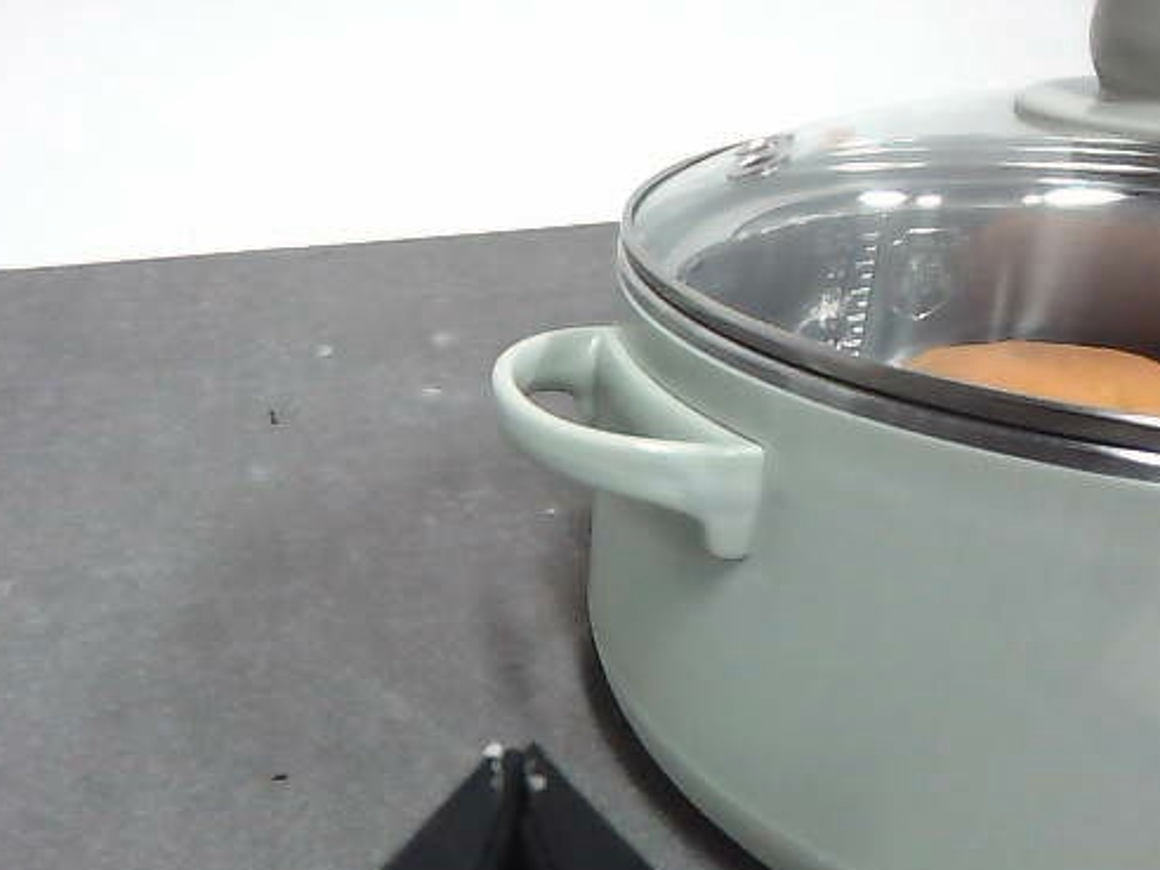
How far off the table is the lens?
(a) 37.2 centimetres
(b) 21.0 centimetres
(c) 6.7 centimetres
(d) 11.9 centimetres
b
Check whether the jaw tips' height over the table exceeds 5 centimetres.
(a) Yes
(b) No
a
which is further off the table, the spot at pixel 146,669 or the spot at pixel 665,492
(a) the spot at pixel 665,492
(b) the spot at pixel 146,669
a
